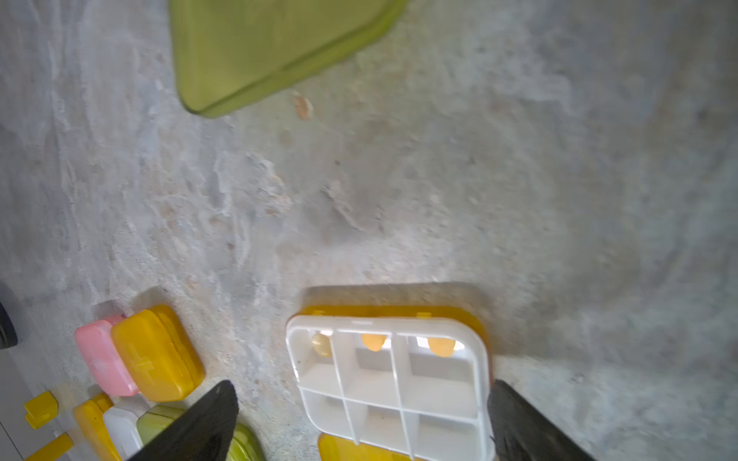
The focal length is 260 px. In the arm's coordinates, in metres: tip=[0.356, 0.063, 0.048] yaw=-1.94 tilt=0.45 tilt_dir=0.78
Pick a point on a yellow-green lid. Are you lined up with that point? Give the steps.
Yellow-green lid: pixel (250, 47)
Going straight down, the gripper lands at: (384, 343)
Offset right in the image ≈ -0.065 m
Offset up in the image ≈ 0.120 m
Image right, in the arm's axes = (cos(yaw), sin(yaw)) = (cos(-1.94), sin(-1.94)) = (-0.361, -0.933)
Image up, in the arm's axes = (-sin(yaw), cos(yaw)) = (0.933, -0.361)
Move = offset right × image right + offset up × image up = -0.065 × (-0.361, -0.933) + 0.120 × (0.933, -0.361) = (0.135, 0.017) m
Target = tip + move = (0.356, 0.063) + (0.135, 0.017) = (0.491, 0.080) m
Distance to move = √(0.135² + 0.017²) = 0.136 m
Lined up (within 0.02 m)? 0.136 ≥ 0.02, so no
